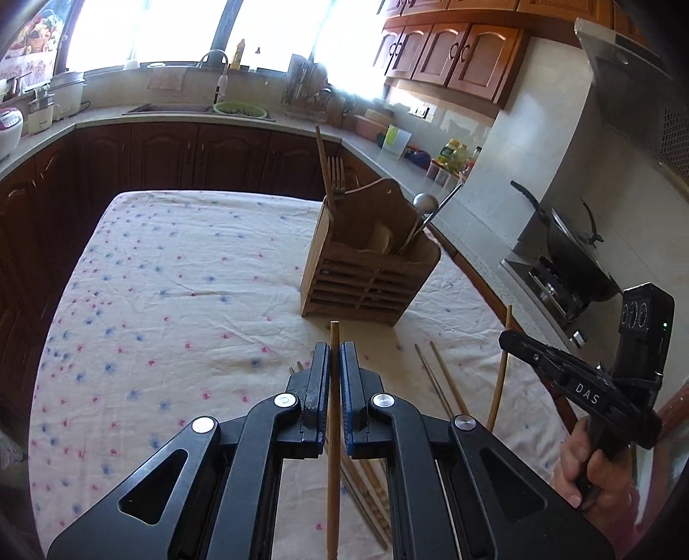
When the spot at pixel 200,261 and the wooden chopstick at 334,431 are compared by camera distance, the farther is the spot at pixel 200,261.
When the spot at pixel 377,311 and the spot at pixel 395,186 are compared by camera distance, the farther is the spot at pixel 377,311.
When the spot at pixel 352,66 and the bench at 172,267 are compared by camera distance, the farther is the spot at pixel 352,66.
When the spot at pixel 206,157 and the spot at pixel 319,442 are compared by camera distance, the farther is the spot at pixel 206,157.
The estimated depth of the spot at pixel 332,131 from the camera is 136.1cm.
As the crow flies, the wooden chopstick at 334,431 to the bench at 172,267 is 32.8cm.
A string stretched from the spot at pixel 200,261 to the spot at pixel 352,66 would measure 196.8cm.
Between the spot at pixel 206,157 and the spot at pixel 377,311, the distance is 117.5cm.
